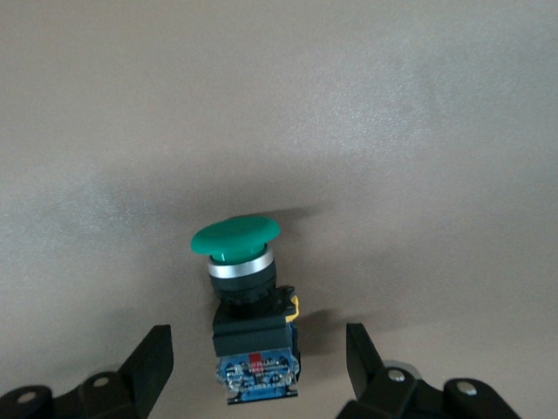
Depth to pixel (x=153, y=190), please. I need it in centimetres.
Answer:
16.4
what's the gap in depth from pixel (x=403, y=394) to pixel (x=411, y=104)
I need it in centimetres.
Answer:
5.5
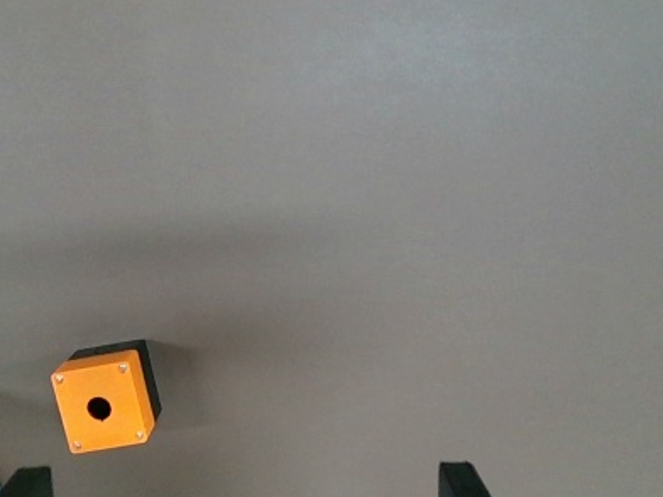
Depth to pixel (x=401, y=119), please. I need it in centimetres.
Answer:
58.9
